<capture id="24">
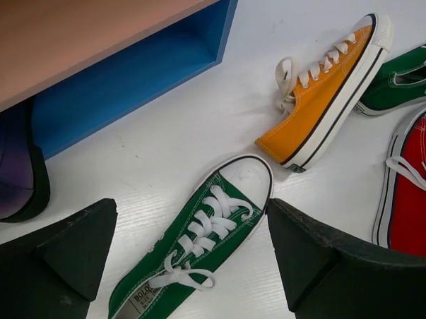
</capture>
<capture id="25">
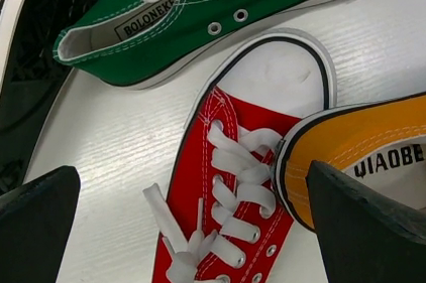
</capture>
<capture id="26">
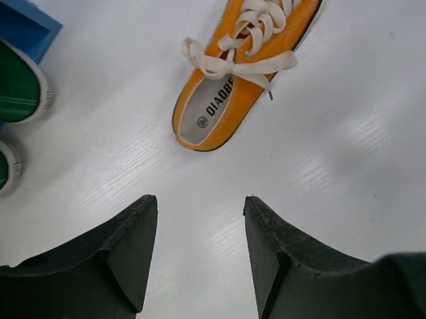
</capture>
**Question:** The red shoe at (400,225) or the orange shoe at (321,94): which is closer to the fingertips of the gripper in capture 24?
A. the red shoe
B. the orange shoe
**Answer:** B. the orange shoe

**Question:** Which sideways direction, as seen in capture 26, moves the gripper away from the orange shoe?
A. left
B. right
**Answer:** A. left

